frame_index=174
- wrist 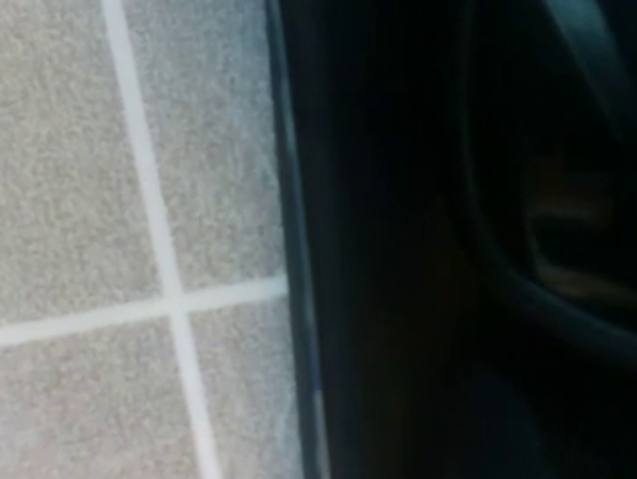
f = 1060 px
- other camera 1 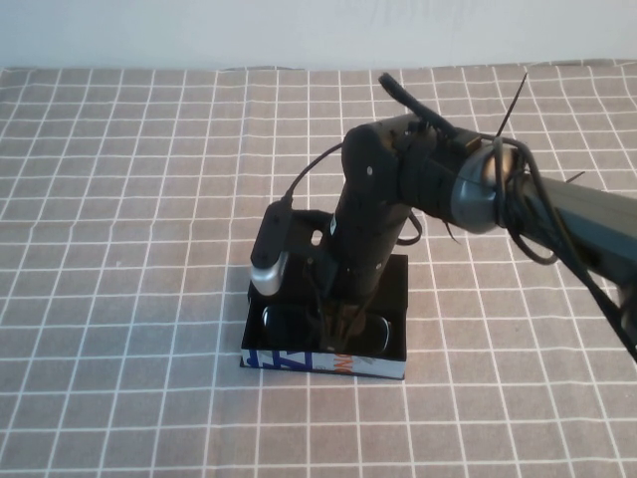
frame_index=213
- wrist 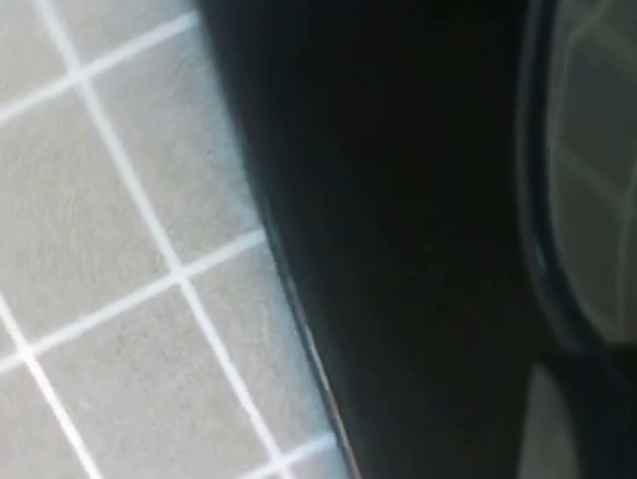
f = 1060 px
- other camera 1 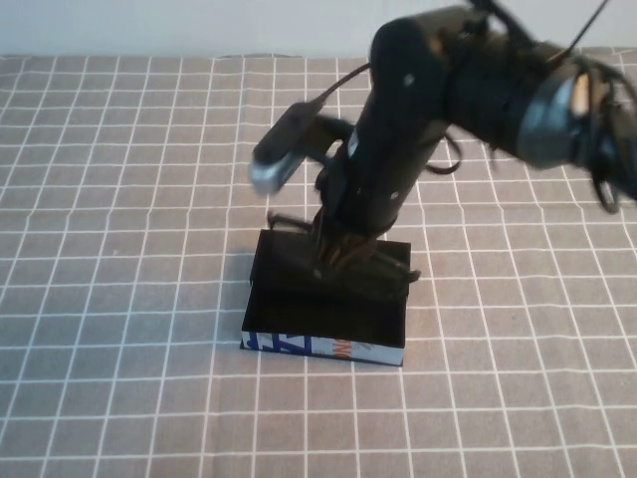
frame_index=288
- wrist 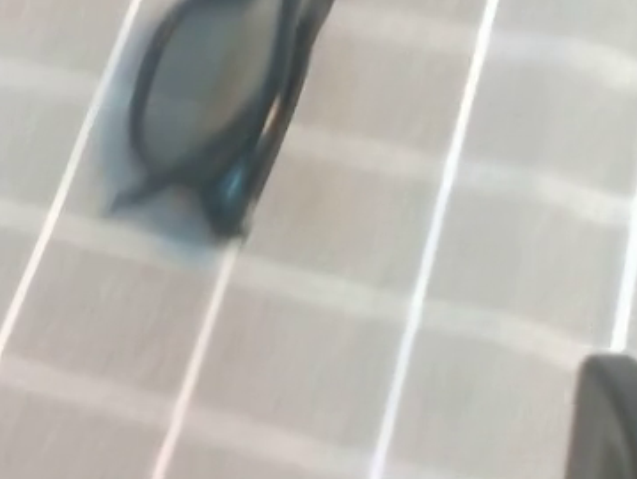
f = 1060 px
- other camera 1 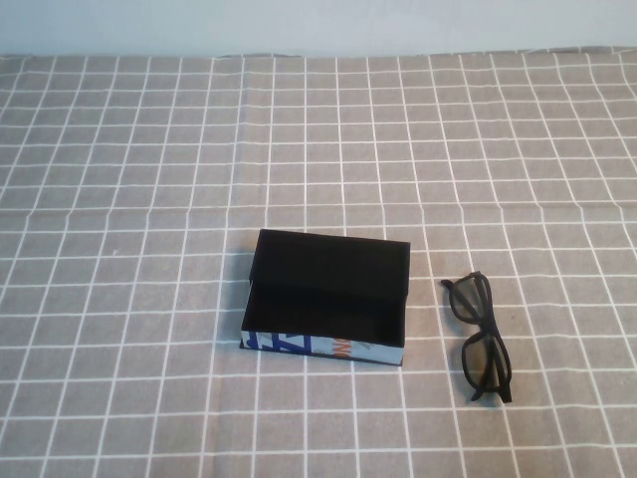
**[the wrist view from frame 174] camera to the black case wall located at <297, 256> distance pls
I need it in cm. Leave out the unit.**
14.6

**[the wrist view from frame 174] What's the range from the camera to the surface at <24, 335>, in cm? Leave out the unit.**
14.9

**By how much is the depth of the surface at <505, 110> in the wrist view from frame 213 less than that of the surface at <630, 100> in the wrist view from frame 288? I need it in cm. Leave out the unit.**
6.7

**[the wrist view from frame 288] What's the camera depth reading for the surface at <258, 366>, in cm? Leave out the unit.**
25.9

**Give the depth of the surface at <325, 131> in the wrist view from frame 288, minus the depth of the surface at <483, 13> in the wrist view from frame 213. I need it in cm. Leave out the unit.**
6.5

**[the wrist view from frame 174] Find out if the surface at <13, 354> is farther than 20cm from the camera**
Nope.

